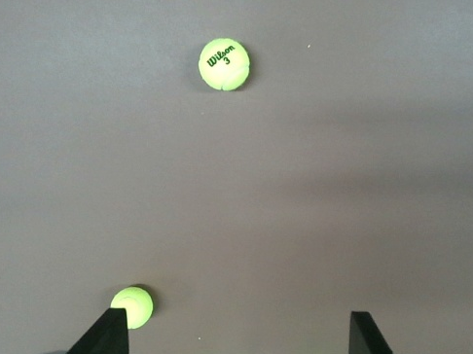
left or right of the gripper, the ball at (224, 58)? Left.
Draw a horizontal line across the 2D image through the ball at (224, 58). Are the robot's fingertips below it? Yes.
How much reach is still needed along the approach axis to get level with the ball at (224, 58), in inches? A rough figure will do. Approx. 13in.
